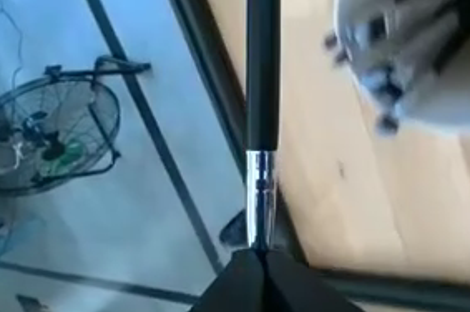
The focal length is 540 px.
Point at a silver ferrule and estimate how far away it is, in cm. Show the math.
Pixel: (256, 216)
Edges: (261, 151), (261, 248)
Span in the image = 248 - 151 = 97 px
Actual span: about 1.9 cm
Distance = focal length * actual span / span in the image = 540 * 1.9 / 97 = 10.6 cm
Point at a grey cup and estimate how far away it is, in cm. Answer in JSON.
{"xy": [465, 25], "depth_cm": 23.3}
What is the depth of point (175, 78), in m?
1.75
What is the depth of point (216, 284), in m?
0.09
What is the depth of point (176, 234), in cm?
220.5
